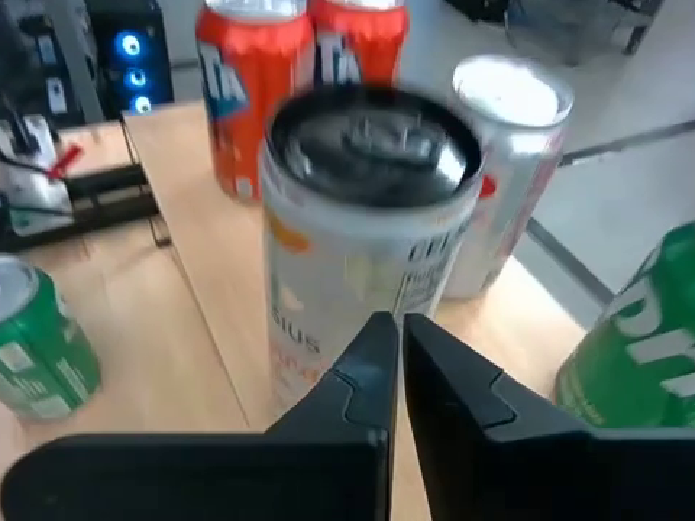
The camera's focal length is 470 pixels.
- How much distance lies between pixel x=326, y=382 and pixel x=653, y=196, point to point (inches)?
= 94.7
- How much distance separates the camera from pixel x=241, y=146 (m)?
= 0.284
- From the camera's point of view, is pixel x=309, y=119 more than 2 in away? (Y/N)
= Y.
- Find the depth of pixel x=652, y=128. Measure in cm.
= 243.3
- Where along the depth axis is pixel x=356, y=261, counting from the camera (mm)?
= 122
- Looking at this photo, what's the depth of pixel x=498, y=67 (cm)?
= 22.1
